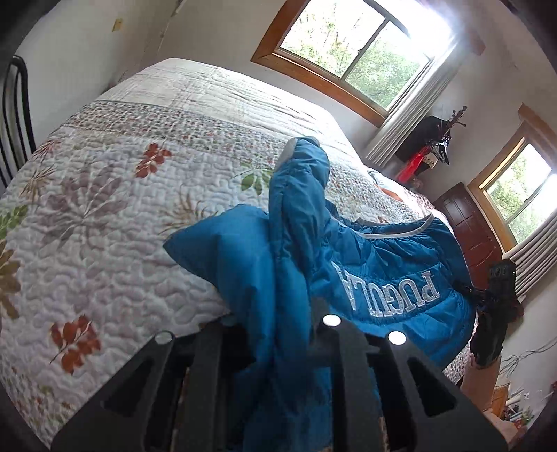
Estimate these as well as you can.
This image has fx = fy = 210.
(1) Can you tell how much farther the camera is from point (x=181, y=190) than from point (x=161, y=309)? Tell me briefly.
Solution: Estimated 117 mm.
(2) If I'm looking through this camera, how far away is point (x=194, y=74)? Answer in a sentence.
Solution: Its depth is about 631 mm.
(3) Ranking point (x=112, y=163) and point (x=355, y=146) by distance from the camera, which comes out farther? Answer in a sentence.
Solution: It would be point (x=355, y=146).
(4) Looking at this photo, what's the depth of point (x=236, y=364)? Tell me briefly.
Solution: Depth: 73 mm.
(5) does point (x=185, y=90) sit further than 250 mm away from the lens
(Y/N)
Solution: Y
